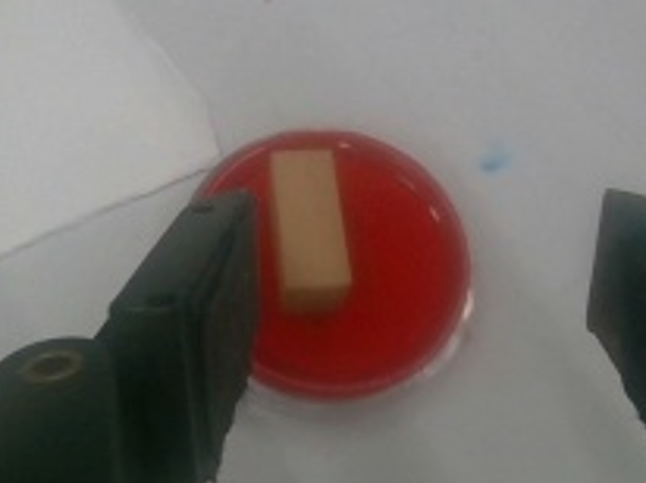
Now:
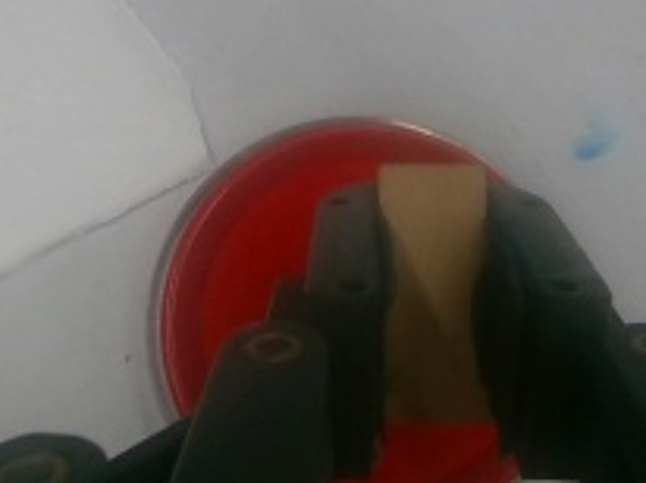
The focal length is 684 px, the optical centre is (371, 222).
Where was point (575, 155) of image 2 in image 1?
[480, 167]
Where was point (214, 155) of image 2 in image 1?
[223, 152]
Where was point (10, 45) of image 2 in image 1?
[84, 76]
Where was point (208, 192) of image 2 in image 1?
[221, 167]
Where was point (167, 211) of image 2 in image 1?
[189, 189]
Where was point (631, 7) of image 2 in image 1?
[523, 72]
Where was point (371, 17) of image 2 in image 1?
[337, 70]
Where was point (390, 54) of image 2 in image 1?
[349, 95]
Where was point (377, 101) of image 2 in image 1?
[340, 125]
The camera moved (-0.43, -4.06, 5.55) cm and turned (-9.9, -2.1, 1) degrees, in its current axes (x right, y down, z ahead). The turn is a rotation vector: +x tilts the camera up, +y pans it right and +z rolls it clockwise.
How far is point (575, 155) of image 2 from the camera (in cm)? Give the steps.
Match in image 1: (480, 167)
Lens distortion: small
Without the rotation = (480, 167) rotated by (9.9, 2.1, -1) degrees = (508, 42)
Shift in y = 42 - 155 = -113 px
Pixels from centre = 42 - 222 = -180 px
Depth = (focal length × move down - pixels from centre × move ahead) / shift = (684 × (-4.06) - (-180) × 5.55) / (-113) = (-2777.04 - (-999)) / (-113) = -1778.04 / (-113) = 15.7 cm
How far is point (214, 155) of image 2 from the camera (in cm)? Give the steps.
Match in image 1: (223, 152)
Lens distortion: small
Without the rotation = (223, 152) rotated by (9.9, 2.1, -1) degrees = (242, 33)
Shift in y = 33 - 155 = -122 px
Pixels from centre = 33 - 222 = -189 px
Depth = (focal length × move down - pixels from centre × move ahead) / shift = (684 × (-4.06) - (-189) × 5.55) / (-122) = (-2777.04 - (-1048.95)) / (-122) = -1728.09 / (-122) = 14.2 cm
